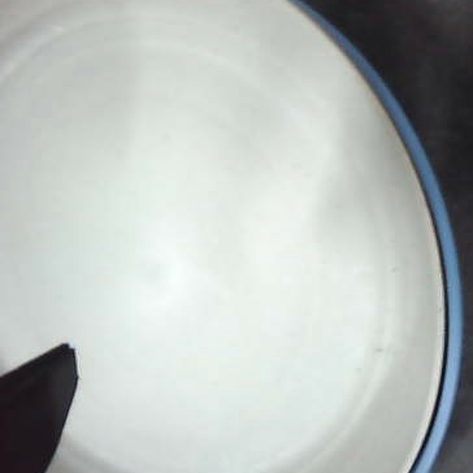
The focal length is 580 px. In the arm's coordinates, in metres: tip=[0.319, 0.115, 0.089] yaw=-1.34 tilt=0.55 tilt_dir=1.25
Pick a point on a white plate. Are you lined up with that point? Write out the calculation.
White plate: pixel (134, 164)
Spot straight below the gripper: (377, 309)
Error right in the picture: about -0.091 m
Error up in the picture: about 0.041 m
Picture right, in the arm's axes = (cos(yaw), sin(yaw)) = (cos(-1.34), sin(-1.34)) = (0.229, -0.973)
Picture up, in the arm's axes = (-sin(yaw), cos(yaw)) = (0.973, 0.229)
Move = error right * picture right + error up * picture up = -0.091 * (0.229, -0.973) + 0.041 * (0.973, 0.229) = (0.019, 0.098) m
Target = tip + move = (0.319, 0.115) + (0.019, 0.098) = (0.338, 0.213) m
Length of the move = sqrt(0.019^2 + 0.098^2) = 0.100 m
Lined up (within 0.02 m)? 0.100 >= 0.02, so no
